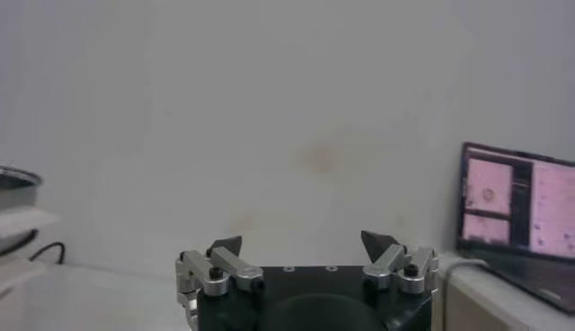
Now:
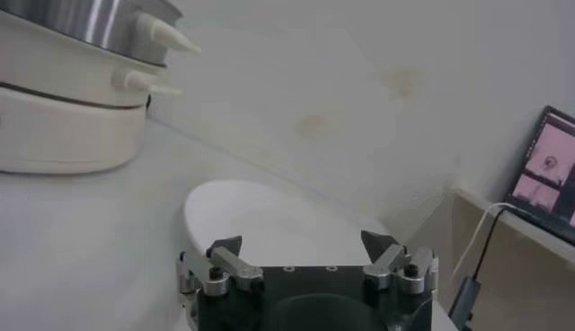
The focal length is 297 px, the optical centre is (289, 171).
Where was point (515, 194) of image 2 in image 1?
[466, 236]
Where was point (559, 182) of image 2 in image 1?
[503, 211]
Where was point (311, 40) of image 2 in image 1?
[216, 146]
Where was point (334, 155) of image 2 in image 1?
[273, 249]
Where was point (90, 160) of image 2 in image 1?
out of view
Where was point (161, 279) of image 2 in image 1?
out of view
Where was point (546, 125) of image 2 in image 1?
[470, 160]
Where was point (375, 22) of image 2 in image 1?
[274, 113]
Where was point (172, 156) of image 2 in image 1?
[80, 318]
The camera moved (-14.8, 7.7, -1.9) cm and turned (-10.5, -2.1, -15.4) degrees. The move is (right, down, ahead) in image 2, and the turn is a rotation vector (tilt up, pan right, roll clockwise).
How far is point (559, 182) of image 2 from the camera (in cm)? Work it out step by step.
Same point in image 1: (503, 211)
Lens distortion: small
With the camera's turn undone = (503, 211) rotated by (10.5, 2.1, 15.4) degrees = (503, 214)
Disparity in x = 503 - 559 = -56 px
Pixels from centre = 503 - 289 = 214 px
Depth = (focal length * move right - pixels from centre * move ahead) / disparity = (297 * (-14.8) - 214 * (-1.9)) / (-56) = (-4395.6 - (-406.6)) / (-56) = -3989 / (-56) = 71.2 cm
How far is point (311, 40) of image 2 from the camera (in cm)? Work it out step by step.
Same point in image 1: (216, 146)
Lens distortion: small
With the camera's turn undone = (216, 146) rotated by (10.5, 2.1, 15.4) degrees = (242, 73)
Disparity in x = 242 - 311 = -69 px
Pixels from centre = 242 - 289 = -47 px
Depth = (focal length * move right - pixels from centre * move ahead) / disparity = (297 * (-14.8) - (-47) * (-1.9)) / (-69) = (-4395.6 - 89.3) / (-69) = -4484.9 / (-69) = 65.0 cm
